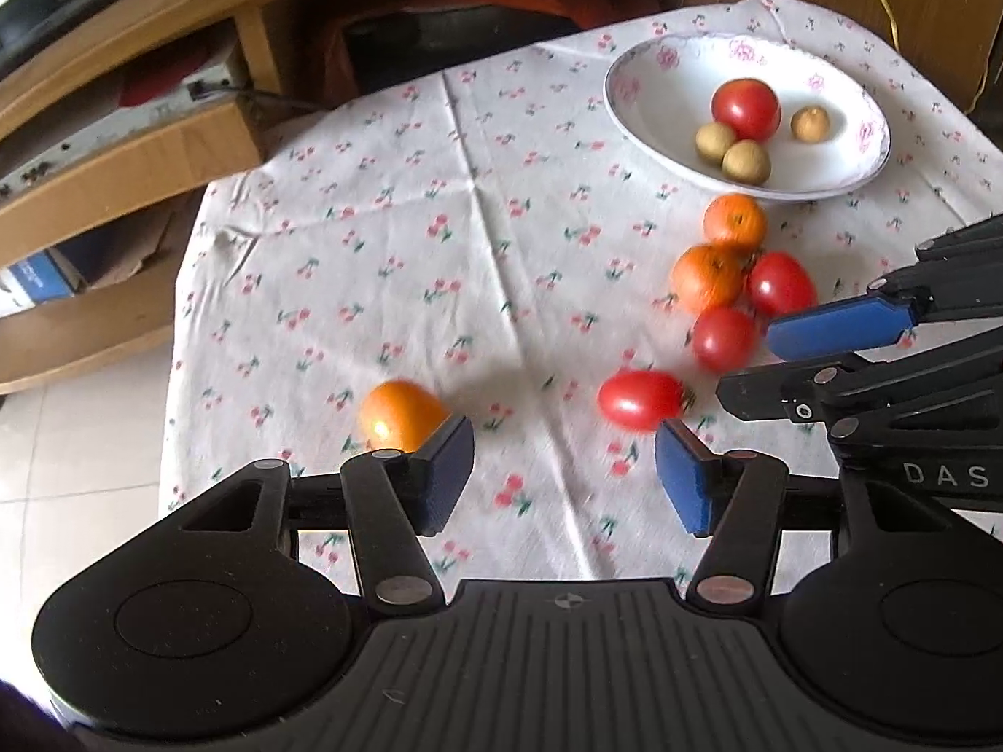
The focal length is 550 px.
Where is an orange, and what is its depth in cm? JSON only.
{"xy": [708, 273], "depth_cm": 23.5}
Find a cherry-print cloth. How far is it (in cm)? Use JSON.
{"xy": [469, 234], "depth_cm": 28.8}
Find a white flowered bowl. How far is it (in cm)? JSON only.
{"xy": [660, 85], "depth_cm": 34.7}
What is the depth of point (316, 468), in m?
0.21
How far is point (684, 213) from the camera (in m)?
0.29
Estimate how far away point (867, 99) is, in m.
0.31
